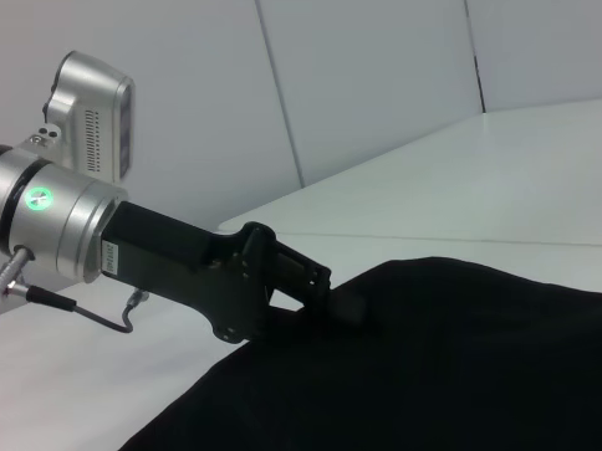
How far apart are the point at (379, 73) and the point at (550, 436) in real space, point to point? (in cm) Roughly is fine. Use a full sentence.
The distance from the point at (379, 73) to the point at (550, 436) is 88 centimetres.
The point at (444, 208) is how far from the point at (255, 357)? (in cm) Roughly is fine. Use a full sentence.
In the real scene, the point at (255, 357) and the point at (444, 208) are separated by 36 centimetres, point to point.
Checking: how far is the point at (444, 208) from my camera right now? (in cm) Roughly is fine. Use a full sentence.
The camera is separated from the point at (444, 208) by 76 centimetres.
Estimate the camera's range to the point at (379, 73). (in cm) Roughly is fine. Use a full sentence.
The camera sees the point at (379, 73) at a depth of 115 centimetres.
